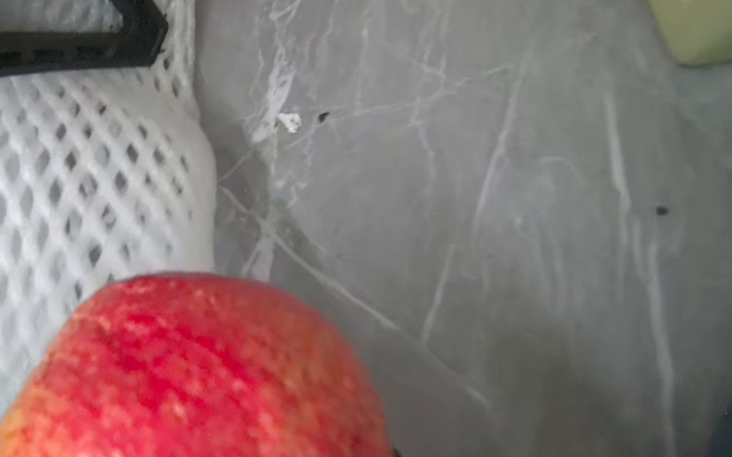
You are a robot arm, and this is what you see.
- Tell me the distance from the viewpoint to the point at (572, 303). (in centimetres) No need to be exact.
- 19 centimetres or so.
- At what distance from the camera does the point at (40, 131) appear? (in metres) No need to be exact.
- Around 0.15 metres.
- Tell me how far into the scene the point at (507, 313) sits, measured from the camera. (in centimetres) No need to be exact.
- It's roughly 19 centimetres from the lens.
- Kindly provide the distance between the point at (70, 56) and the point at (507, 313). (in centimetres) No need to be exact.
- 14 centimetres or so.
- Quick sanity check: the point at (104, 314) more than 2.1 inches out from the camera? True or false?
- True.
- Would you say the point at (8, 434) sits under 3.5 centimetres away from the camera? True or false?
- False.
